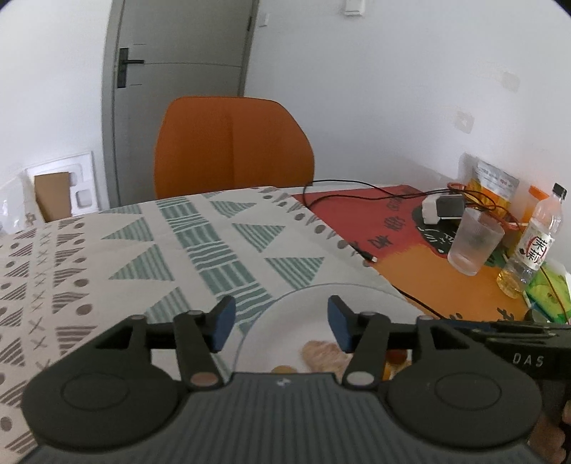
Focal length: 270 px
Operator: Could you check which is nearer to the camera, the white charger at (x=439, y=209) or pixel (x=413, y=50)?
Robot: the white charger at (x=439, y=209)
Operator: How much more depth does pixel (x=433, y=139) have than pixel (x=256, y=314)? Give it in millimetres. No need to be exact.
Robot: 419 millimeters
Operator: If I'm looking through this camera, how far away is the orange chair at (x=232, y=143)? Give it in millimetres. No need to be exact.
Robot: 716 millimeters
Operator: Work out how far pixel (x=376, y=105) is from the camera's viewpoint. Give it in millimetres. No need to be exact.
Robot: 817 millimeters
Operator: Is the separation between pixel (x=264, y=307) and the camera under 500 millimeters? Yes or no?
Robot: yes
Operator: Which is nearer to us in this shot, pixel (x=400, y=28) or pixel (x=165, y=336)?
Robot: pixel (x=165, y=336)
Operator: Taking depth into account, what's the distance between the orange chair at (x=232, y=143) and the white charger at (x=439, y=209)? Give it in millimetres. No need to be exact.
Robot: 569 millimeters
